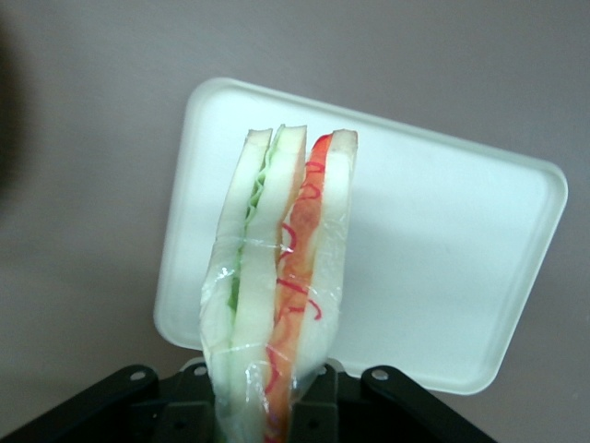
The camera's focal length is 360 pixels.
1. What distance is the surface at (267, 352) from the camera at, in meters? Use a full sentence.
The surface at (267, 352) is at a depth of 0.101m.
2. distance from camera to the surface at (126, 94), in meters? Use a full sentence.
The camera sees the surface at (126, 94) at a depth of 0.318m.
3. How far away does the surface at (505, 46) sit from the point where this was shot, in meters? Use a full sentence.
The camera is separated from the surface at (505, 46) by 0.329m.
